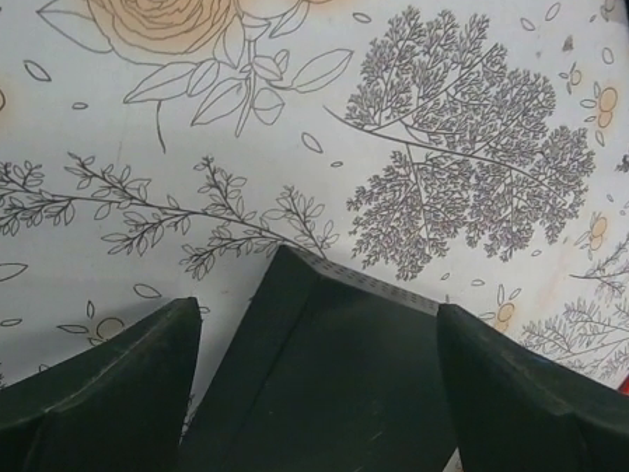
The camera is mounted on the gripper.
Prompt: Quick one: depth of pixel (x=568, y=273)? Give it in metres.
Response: Approx. 0.249 metres

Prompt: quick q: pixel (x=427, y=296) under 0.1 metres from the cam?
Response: No

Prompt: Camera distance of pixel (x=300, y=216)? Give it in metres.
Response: Approx. 0.167 metres

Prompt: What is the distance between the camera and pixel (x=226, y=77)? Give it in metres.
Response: Approx. 0.141 metres

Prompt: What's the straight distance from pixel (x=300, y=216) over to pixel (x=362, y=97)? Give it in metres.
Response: Approx. 0.040 metres

